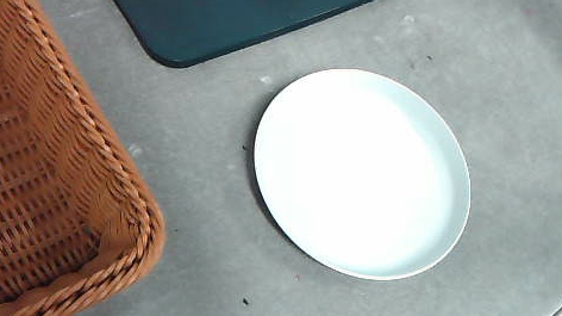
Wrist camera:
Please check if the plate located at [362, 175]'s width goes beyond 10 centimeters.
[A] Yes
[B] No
A
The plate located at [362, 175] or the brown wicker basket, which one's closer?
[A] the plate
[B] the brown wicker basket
B
